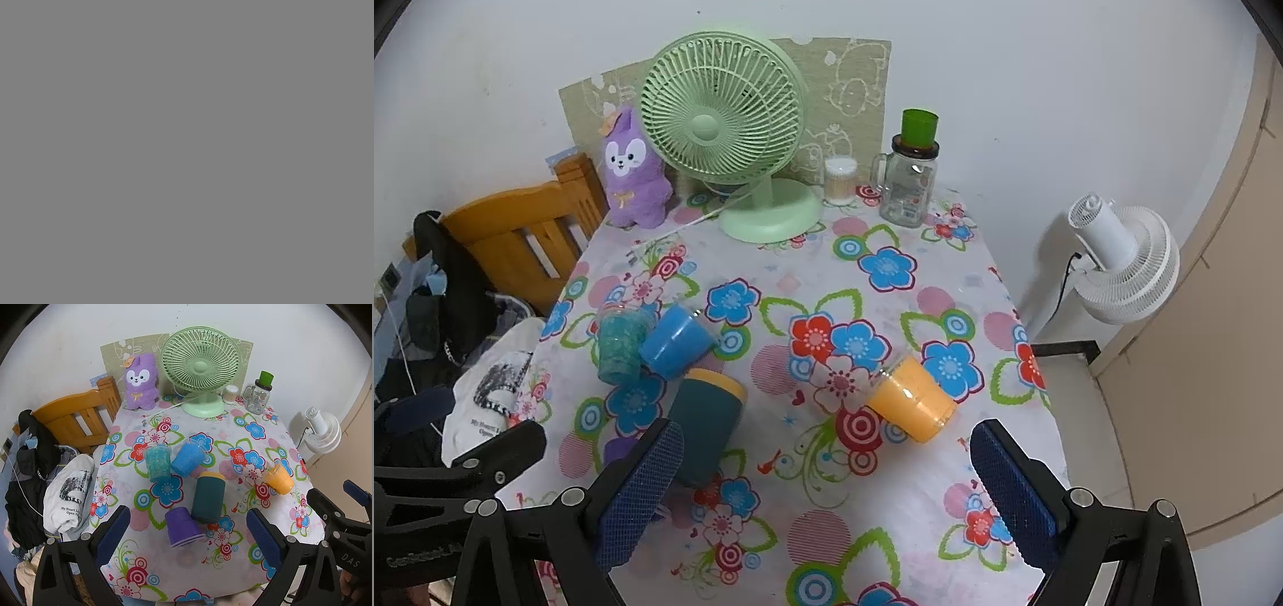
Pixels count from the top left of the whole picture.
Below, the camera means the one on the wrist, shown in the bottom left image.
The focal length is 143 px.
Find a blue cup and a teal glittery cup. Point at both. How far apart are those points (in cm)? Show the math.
Blue cup: pixel (190, 459), depth ≈ 33.8 cm
Teal glittery cup: pixel (158, 463), depth ≈ 32.9 cm
Gap across the image ≈ 7.4 cm
Depth gap = 33.8 - 32.9 = 0.9 cm
Total distance = √(gap across the image² + depth gap²) = √(7.4² + 0.9²) = 7.5 cm
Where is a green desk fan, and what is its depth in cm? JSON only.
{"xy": [201, 371], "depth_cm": 30.8}
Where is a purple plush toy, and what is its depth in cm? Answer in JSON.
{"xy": [140, 383], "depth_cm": 43.1}
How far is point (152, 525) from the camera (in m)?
0.308
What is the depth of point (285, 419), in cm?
72.4
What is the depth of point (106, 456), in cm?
40.4
